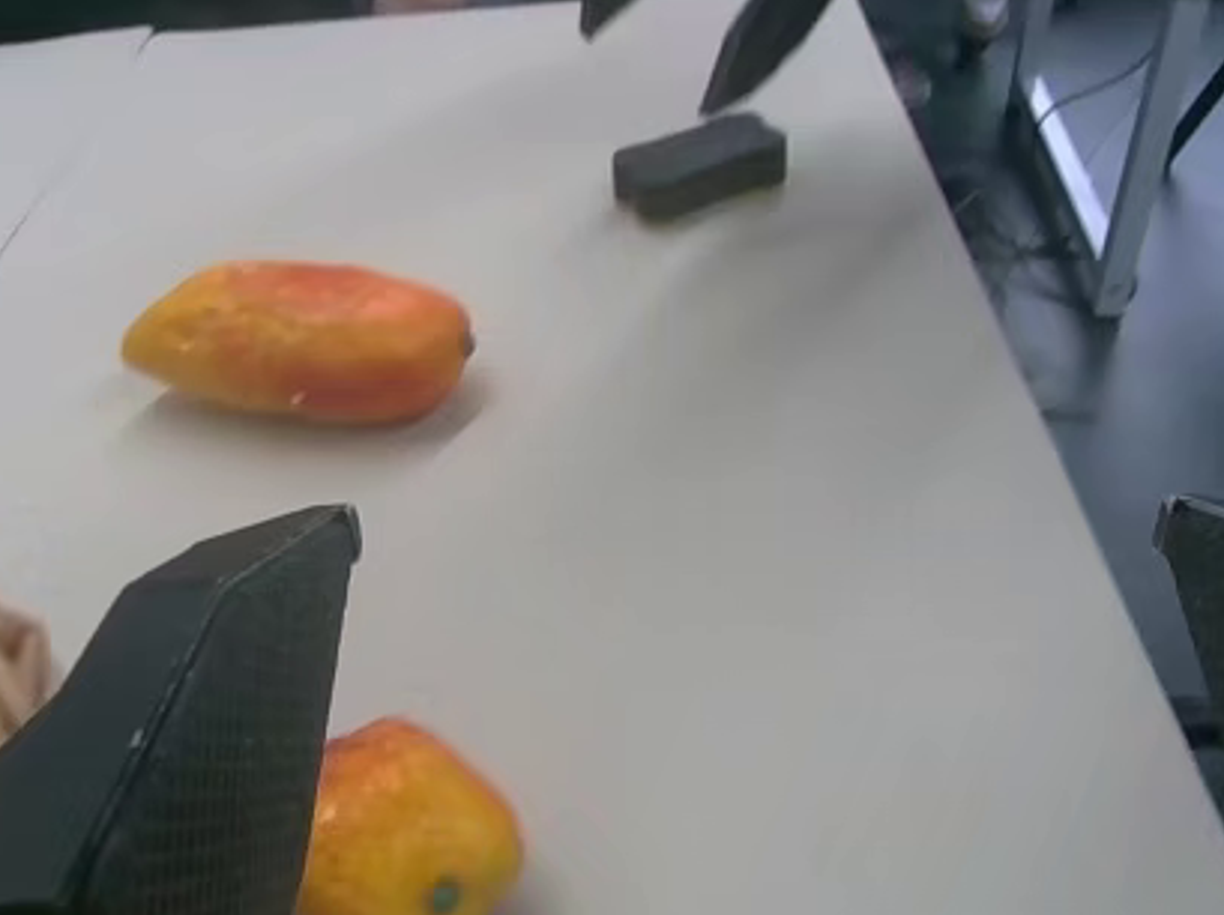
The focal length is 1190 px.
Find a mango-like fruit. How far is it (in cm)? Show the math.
Location: (297, 339)
Edges: (142, 317), (465, 361)
Size in the image = √((465 − 142)² + (361 − 317)²) = 326 px
True size ≈ 10.2 cm
Depth = focal length × true size ÷ size in the image = 1190 × 10.2 ÷ 326 = 37.2 cm
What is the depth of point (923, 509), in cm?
34.7
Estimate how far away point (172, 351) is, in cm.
36.9
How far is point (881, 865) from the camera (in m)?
0.265
